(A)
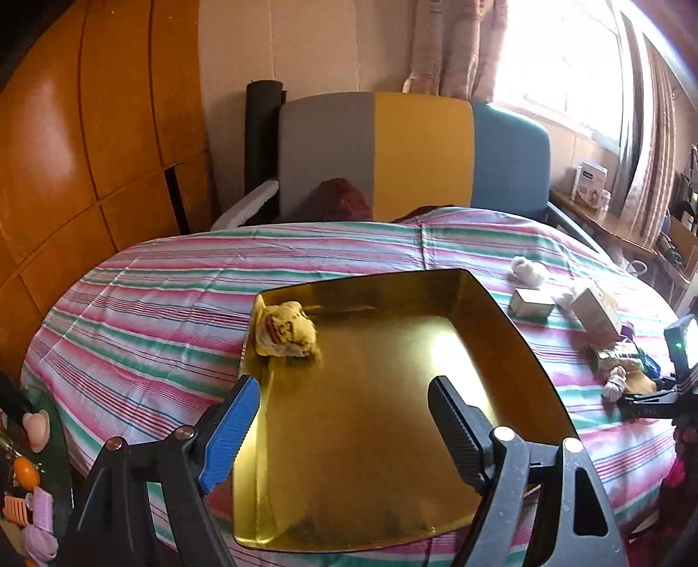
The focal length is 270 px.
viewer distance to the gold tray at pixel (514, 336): 240 mm
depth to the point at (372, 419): 238 mm
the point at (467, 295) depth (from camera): 326 mm
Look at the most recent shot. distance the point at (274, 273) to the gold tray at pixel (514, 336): 362 mm
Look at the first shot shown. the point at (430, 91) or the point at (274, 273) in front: the point at (274, 273)
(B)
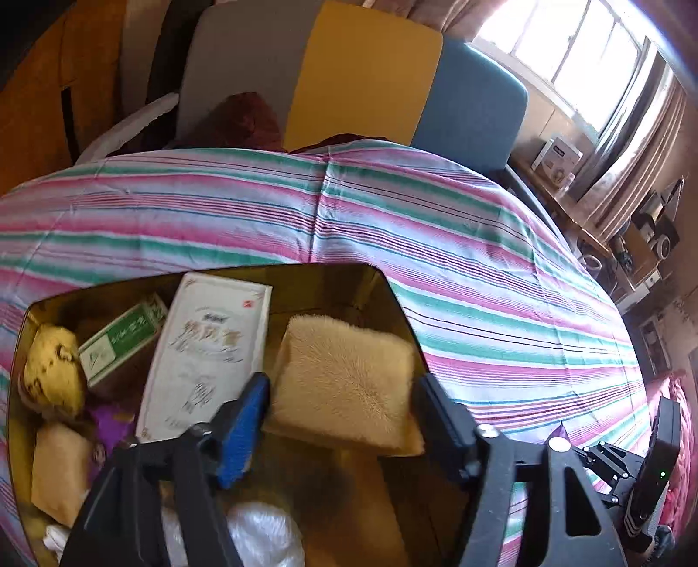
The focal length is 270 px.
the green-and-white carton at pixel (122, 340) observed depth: 116 mm
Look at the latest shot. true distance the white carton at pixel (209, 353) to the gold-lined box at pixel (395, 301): 108 mm
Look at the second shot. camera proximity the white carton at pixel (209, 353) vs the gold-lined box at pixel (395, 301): the white carton
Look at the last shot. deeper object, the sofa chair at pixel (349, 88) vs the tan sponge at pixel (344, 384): the sofa chair
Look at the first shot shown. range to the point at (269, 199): 1018 mm
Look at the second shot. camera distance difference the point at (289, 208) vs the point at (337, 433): 173 mm
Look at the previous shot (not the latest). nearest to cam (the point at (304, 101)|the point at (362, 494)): the point at (362, 494)
